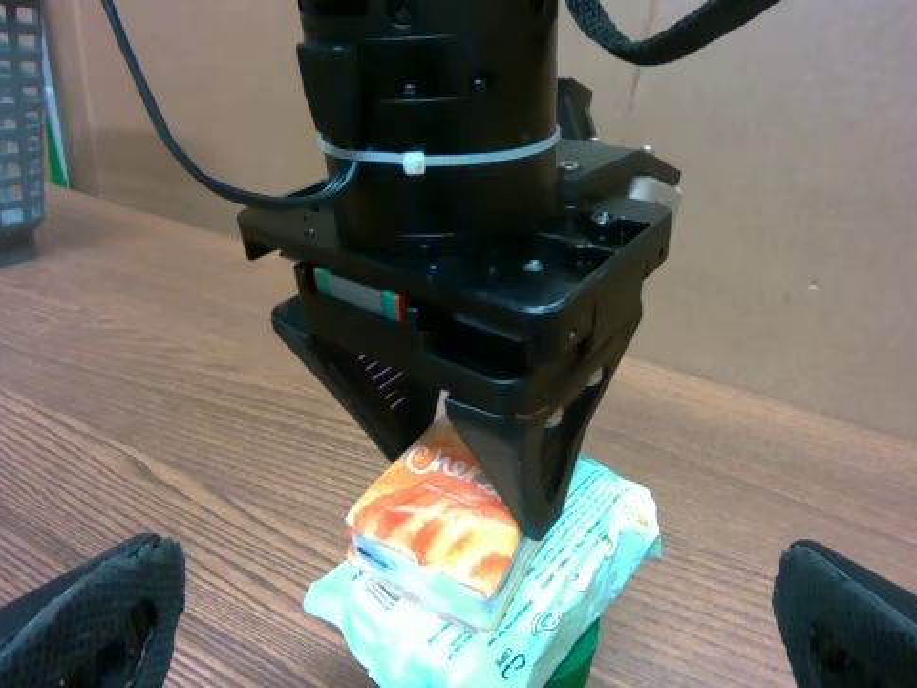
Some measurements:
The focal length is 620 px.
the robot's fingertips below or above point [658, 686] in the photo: Above
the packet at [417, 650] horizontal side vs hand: Left
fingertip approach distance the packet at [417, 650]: 2 in
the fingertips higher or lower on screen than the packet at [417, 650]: Higher
